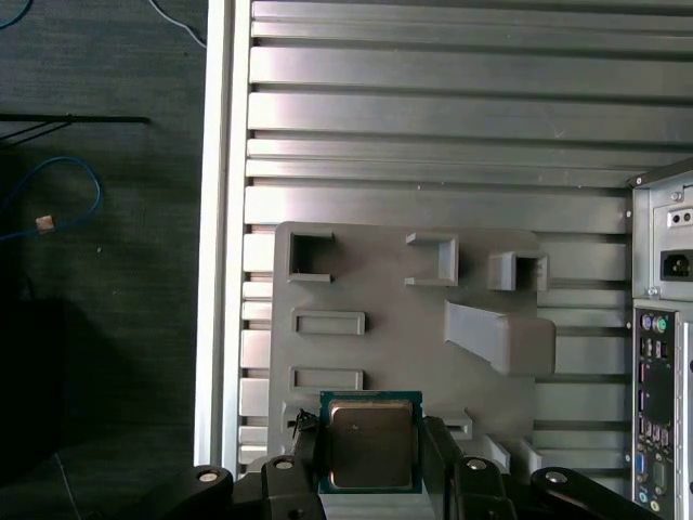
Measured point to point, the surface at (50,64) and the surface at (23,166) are 302 mm apart.
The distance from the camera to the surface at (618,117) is 364 mm.
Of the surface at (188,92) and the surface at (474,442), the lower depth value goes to the surface at (474,442).
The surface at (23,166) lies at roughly 1199 mm from the camera.
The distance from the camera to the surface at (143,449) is 1182 mm.
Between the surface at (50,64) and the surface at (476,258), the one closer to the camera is the surface at (476,258).
